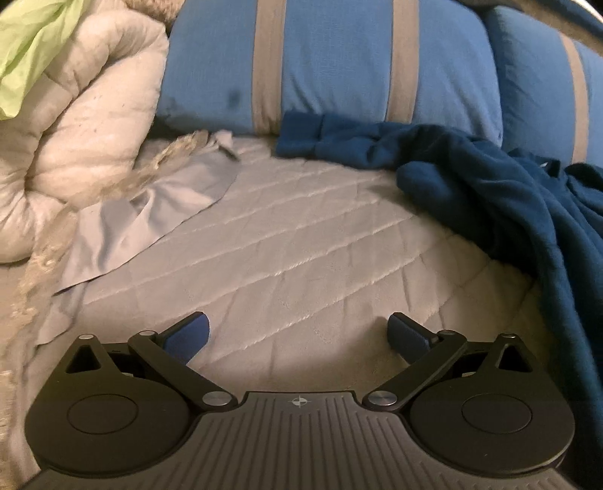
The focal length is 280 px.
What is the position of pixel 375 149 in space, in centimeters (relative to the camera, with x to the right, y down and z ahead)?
(9.3, -12.4, 31.6)

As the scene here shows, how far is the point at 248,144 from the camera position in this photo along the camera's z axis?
1.275 ft

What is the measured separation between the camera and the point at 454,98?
319 mm

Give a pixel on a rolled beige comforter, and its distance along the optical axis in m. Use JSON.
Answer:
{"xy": [75, 124], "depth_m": 0.220}

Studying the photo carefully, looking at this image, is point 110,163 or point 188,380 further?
point 110,163

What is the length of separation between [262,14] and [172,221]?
33.2 cm

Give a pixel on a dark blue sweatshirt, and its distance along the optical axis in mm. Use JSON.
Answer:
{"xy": [501, 196], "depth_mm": 157}

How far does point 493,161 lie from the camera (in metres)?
0.184

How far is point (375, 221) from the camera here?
0.754 feet

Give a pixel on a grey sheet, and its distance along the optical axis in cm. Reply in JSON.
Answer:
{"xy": [150, 203], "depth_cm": 22.6}

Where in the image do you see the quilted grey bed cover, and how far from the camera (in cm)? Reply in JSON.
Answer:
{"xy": [286, 241], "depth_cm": 21.0}

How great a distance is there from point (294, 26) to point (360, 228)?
317mm

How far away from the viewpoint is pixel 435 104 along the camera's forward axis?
13.00 inches

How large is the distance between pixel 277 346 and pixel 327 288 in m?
0.050

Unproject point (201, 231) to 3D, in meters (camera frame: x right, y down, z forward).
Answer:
(-0.079, -0.017, 0.221)

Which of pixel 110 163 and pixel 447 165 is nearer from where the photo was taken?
pixel 447 165

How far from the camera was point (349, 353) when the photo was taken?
13.0 centimetres

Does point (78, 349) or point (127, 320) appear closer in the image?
point (78, 349)

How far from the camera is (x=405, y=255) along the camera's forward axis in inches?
7.49

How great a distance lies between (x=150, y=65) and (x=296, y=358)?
411 mm

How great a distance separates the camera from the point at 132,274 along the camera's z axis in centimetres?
17.7
